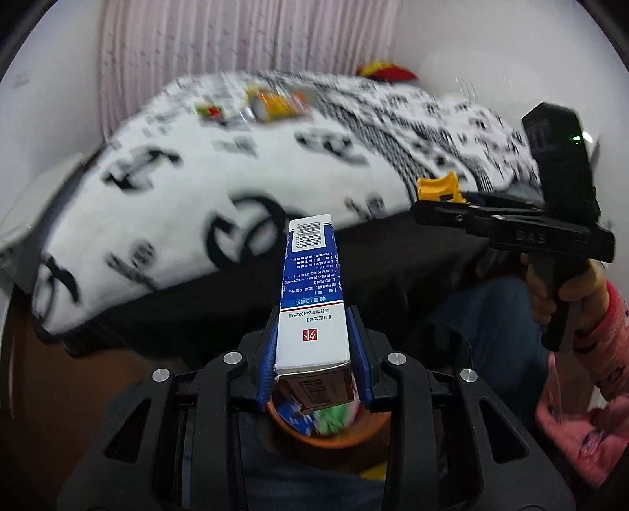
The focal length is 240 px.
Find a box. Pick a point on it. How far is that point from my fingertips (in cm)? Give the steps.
Where the fingertips would meet: at (316, 318), depth ≈ 13.1 cm
Box: at (313, 344), depth ≈ 9.0 cm
Ahead = object depth - fingertip depth = 9.0 - 13.1 = -4.1 cm
Right of the fingertips ≈ -0.1 cm
Down from the fingertips ≈ 0.0 cm
Straight-line distance = √(ahead² + right² + down²) = √((-4.1)² + (-0.1)² + 0.0²) = 4.1 cm
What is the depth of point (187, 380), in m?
0.067
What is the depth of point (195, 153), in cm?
26.0
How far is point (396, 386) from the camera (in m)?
0.065
